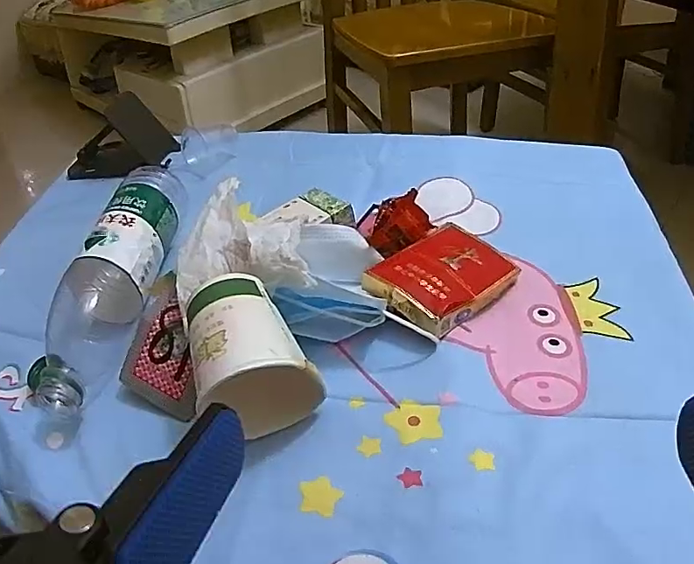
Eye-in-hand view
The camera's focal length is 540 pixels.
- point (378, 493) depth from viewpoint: 25 centimeters
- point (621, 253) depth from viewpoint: 38 centimeters
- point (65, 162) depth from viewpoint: 176 centimeters
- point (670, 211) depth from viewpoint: 116 centimeters
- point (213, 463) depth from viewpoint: 10 centimeters
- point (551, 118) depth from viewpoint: 93 centimeters
